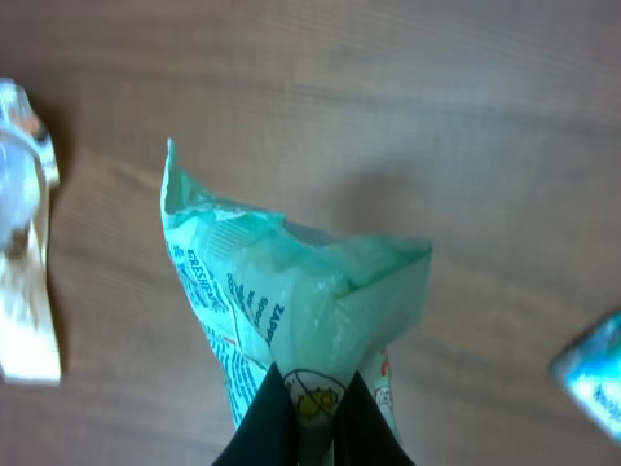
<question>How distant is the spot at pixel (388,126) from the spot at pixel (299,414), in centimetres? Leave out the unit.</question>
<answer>23.4</answer>
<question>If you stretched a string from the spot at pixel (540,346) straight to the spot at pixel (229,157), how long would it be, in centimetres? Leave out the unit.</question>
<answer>25.1</answer>
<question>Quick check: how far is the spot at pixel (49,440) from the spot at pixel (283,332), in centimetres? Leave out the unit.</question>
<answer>37.5</answer>
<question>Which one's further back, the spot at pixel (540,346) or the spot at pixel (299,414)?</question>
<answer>spot at pixel (540,346)</answer>
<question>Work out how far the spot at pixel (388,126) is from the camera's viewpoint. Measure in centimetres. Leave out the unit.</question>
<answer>28.0</answer>
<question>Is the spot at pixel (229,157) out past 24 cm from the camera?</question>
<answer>Yes.</answer>
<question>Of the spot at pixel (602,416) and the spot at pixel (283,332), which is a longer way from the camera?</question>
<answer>spot at pixel (602,416)</answer>
